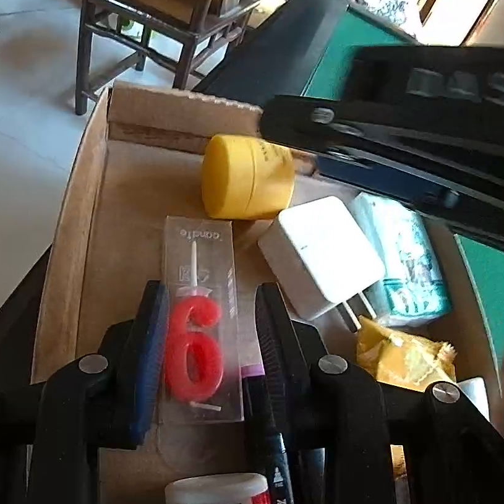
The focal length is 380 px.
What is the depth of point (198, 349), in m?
0.134
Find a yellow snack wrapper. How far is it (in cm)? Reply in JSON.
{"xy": [401, 357], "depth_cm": 13.9}
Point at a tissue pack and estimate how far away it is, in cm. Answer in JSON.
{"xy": [407, 264], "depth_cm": 18.0}
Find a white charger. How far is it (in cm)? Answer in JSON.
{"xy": [321, 258], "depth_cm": 16.1}
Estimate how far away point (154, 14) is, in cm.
90.9
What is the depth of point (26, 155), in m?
1.138
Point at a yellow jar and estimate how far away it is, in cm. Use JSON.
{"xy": [250, 183], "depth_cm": 16.2}
